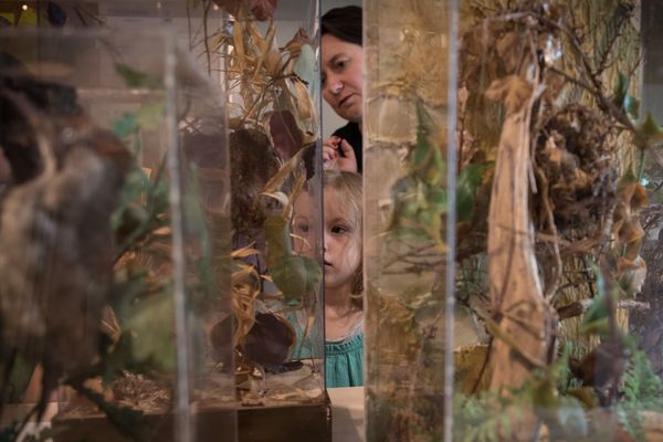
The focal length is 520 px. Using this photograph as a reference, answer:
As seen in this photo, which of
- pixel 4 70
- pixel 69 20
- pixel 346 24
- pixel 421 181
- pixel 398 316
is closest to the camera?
pixel 4 70

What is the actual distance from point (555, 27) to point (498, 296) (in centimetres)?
32

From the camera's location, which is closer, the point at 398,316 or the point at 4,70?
the point at 4,70

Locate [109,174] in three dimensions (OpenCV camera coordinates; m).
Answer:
(-0.20, -0.04, 0.47)

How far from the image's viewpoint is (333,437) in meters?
0.96

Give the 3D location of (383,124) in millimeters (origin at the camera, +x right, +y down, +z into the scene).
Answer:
(75, -138, 743)

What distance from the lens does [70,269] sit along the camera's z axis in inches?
18.8

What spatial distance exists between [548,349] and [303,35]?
0.72 m

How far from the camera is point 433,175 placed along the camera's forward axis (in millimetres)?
590

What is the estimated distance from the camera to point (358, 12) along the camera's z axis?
143 centimetres

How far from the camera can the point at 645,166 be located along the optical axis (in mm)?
731

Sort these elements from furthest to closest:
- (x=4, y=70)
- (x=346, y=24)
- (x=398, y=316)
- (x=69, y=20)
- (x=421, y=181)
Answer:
(x=346, y=24)
(x=69, y=20)
(x=398, y=316)
(x=421, y=181)
(x=4, y=70)

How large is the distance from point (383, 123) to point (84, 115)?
40 centimetres

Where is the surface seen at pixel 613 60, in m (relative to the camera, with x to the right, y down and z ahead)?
(0.36, -0.20, 0.66)

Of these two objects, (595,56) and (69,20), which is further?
(69,20)

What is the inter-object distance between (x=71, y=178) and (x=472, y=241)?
1.37ft

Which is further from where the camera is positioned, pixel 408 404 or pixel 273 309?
pixel 273 309

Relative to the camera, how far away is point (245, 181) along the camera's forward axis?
3.23 feet

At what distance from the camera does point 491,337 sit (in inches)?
24.3

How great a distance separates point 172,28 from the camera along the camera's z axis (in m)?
0.91

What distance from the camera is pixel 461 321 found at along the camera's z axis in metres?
0.63

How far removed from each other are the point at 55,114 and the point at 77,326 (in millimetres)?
200

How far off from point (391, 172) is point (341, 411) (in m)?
0.58
